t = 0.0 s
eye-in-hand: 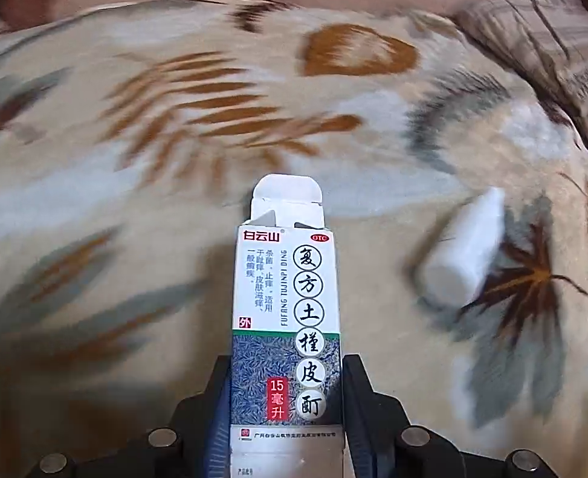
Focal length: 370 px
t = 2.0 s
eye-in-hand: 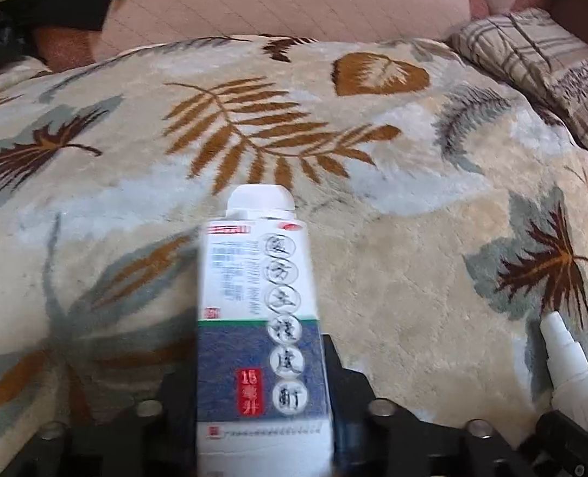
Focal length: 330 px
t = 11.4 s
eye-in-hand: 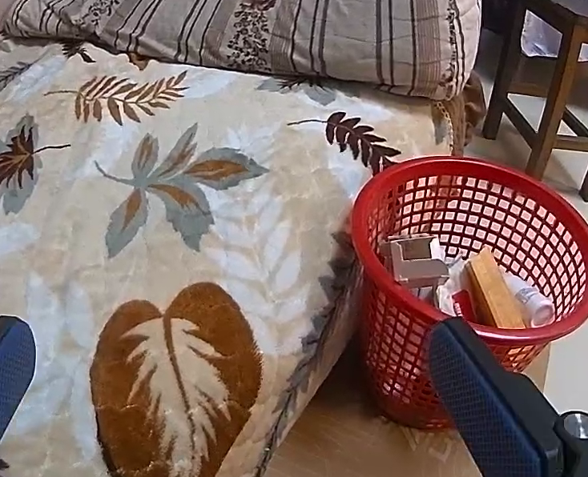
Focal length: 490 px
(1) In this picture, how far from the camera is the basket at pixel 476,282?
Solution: 39 centimetres
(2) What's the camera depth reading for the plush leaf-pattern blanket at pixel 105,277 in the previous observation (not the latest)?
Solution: 12 centimetres
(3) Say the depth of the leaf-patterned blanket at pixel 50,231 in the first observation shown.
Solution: 14 centimetres
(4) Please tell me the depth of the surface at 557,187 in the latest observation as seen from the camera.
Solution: 121 centimetres
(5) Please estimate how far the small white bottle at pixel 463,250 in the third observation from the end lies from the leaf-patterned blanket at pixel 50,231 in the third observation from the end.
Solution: 19 centimetres
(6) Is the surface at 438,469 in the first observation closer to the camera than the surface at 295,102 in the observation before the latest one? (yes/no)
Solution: yes
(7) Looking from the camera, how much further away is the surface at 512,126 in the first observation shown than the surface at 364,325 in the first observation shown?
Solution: 13 centimetres
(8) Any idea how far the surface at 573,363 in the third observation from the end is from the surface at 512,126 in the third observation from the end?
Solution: 22 centimetres
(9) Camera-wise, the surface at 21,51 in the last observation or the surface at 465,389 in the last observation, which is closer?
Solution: the surface at 465,389 in the last observation
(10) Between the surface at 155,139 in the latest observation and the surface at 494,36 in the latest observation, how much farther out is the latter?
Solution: 165 centimetres
